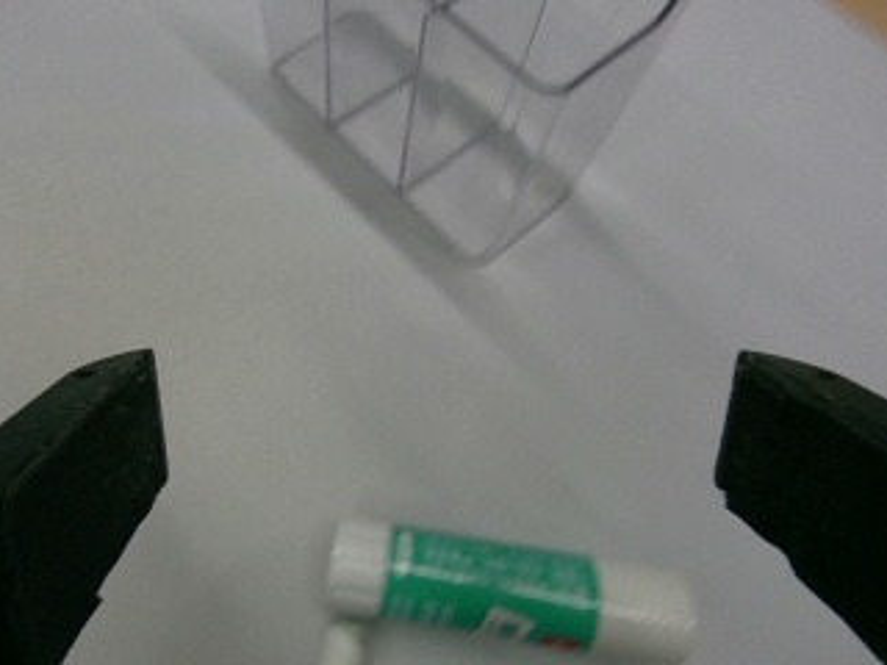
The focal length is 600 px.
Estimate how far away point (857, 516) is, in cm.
6.8
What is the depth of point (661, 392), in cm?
20.9
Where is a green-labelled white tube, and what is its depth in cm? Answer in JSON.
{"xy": [564, 602], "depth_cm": 15.6}
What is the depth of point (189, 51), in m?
0.254
